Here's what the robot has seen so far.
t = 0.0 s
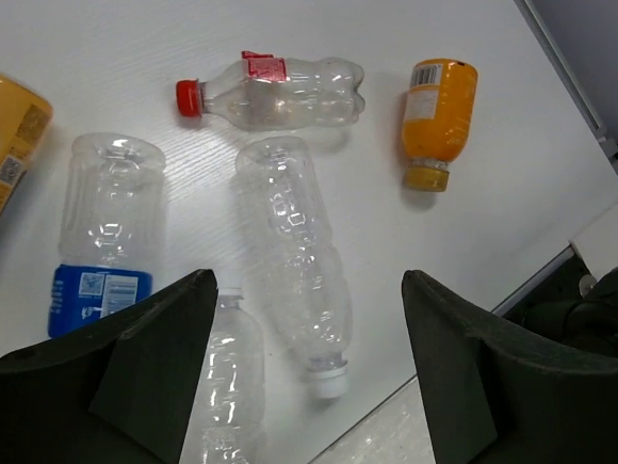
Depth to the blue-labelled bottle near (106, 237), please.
about 0.313 metres
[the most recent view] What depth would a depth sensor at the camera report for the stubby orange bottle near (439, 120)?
about 0.372 metres
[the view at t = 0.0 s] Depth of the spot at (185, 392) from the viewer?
about 0.120 metres
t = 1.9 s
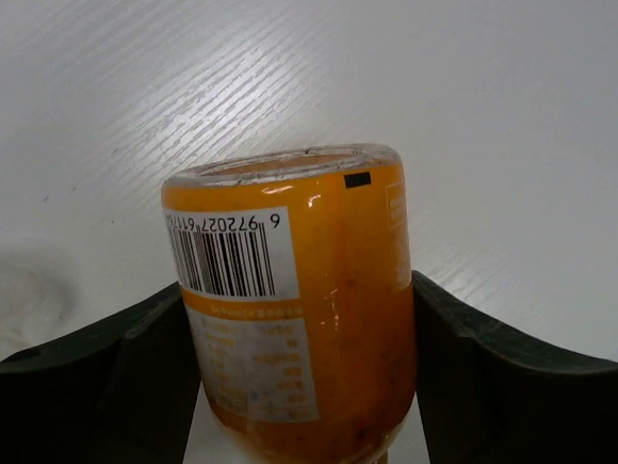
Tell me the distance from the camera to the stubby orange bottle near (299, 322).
about 0.089 metres
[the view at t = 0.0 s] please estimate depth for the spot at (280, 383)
about 0.353 metres
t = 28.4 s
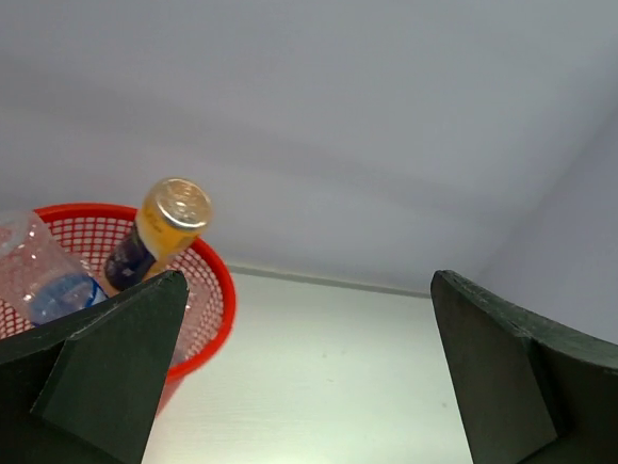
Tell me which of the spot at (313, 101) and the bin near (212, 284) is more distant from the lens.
the spot at (313, 101)
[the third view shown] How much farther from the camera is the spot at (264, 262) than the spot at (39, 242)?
about 0.528 metres
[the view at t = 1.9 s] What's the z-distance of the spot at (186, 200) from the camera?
about 0.090 metres
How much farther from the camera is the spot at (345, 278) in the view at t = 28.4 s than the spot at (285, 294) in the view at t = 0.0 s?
0.637 metres
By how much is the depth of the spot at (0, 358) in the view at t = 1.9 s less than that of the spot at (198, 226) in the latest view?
0.259 metres
